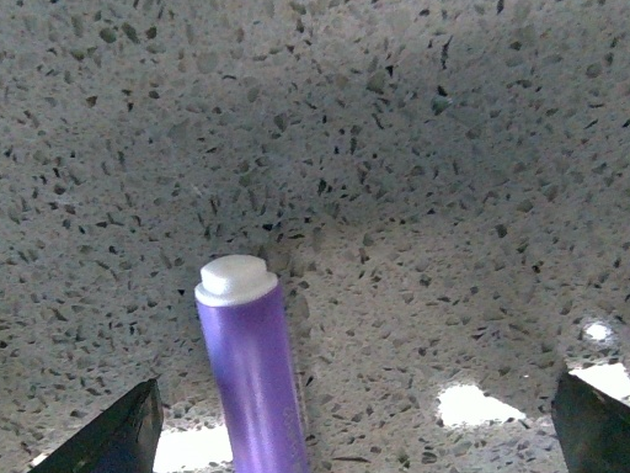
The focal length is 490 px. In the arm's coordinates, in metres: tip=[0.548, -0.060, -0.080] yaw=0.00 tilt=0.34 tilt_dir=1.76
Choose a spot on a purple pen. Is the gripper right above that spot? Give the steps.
Purple pen: at (239, 295)
Where the gripper would land: (348, 393)
Gap right in the picture ~ -0.020 m
Gap up in the picture ~ 0.023 m
Picture right, in the arm's axes = (cos(yaw), sin(yaw)) = (cos(0.00), sin(0.00)) = (1.000, 0.000)
Picture up, in the arm's axes = (-sin(yaw), cos(yaw)) = (0.000, 1.000)
Move = gap right * picture right + gap up * picture up = -0.020 * (1.000, 0.000) + 0.023 * (0.000, 1.000) = (-0.020, 0.023) m
New position = tip + move = (0.548, -0.060) + (-0.020, 0.023) = (0.528, -0.037) m
Length of the move = sqrt((-0.020)**2 + 0.023**2) = 0.030 m
Lined up (within 0.02 m)? 0.030 >= 0.02, so no
